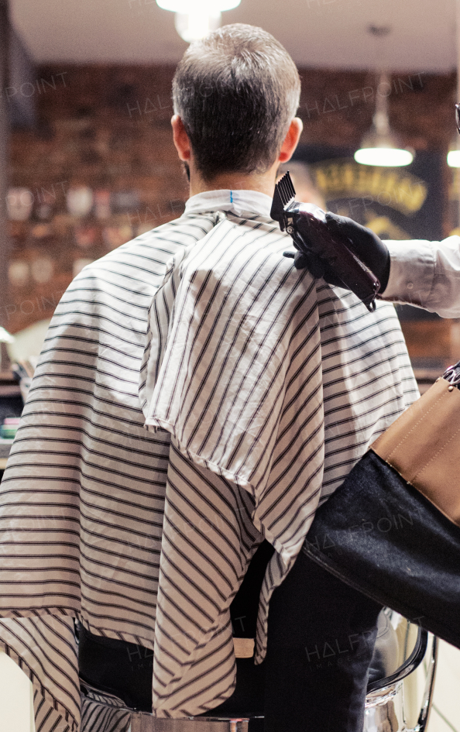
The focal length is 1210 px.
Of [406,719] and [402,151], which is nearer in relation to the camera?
[406,719]

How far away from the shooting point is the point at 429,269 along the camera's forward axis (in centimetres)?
159

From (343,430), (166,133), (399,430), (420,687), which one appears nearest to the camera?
(399,430)

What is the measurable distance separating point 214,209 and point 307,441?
377 millimetres

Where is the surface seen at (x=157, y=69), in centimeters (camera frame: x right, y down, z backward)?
(-18, -73, -302)

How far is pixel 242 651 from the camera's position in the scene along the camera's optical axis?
4.96ft

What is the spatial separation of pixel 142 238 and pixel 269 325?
0.97 feet

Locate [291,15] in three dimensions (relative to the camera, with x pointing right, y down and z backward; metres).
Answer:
(0.16, -0.89, -3.08)

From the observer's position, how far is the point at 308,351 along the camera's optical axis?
4.87 ft

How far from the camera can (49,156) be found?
9.77ft

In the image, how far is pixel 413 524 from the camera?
1.24m

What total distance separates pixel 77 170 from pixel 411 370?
1.55 meters

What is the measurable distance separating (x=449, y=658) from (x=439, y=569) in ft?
4.60

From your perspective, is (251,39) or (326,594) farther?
(251,39)

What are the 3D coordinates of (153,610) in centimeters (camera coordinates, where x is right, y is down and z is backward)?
(-9, 30, -150)

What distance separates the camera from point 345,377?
1.51 metres

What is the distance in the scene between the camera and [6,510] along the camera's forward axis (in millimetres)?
1565

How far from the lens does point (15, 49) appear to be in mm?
3051

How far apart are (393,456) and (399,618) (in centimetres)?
43

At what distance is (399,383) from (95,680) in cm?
56

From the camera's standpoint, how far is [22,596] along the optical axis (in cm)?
154

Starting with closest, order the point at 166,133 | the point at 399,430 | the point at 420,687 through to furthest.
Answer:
the point at 399,430
the point at 420,687
the point at 166,133
